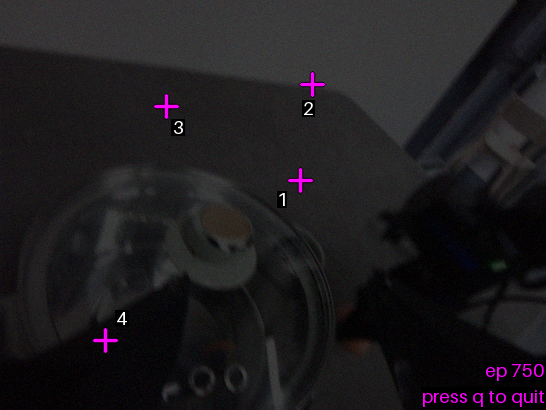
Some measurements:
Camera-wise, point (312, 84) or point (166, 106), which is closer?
point (166, 106)
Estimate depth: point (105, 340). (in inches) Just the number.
3
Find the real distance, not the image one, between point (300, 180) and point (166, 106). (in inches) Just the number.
11
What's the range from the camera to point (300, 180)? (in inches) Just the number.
29
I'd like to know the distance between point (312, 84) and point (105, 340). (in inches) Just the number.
42
